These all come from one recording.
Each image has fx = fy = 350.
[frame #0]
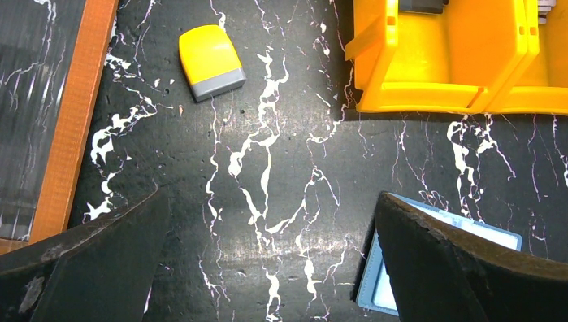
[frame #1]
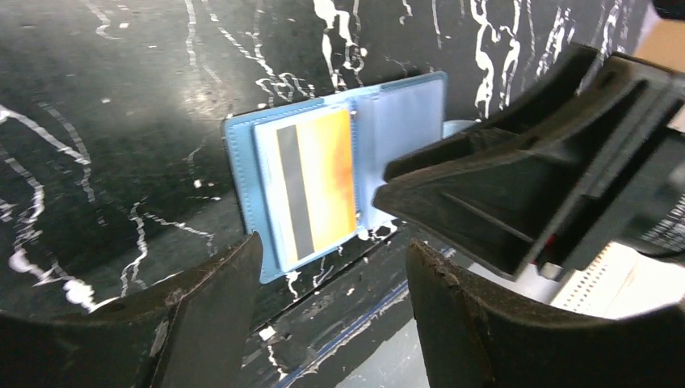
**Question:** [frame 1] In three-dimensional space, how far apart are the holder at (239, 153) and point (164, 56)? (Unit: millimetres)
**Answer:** Approximately 54 mm.

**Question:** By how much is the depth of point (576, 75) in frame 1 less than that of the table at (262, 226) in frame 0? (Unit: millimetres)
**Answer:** 133 mm.

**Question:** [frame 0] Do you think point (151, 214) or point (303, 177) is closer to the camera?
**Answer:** Point (151, 214).

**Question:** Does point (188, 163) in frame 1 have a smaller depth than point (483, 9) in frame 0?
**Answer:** Yes.

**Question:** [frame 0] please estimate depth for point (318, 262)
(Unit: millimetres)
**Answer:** Approximately 310 mm.

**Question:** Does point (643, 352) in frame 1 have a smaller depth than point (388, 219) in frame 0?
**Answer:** Yes.

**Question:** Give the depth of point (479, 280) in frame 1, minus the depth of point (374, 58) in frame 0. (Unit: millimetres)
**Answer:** -171 mm.

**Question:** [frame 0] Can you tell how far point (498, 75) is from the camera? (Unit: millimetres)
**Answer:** Approximately 287 mm.

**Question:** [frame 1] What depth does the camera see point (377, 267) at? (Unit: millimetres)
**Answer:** Approximately 298 mm.

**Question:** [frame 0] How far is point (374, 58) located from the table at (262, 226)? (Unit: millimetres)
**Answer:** Approximately 162 mm.

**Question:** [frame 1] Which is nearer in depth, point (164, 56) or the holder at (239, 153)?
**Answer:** Point (164, 56).

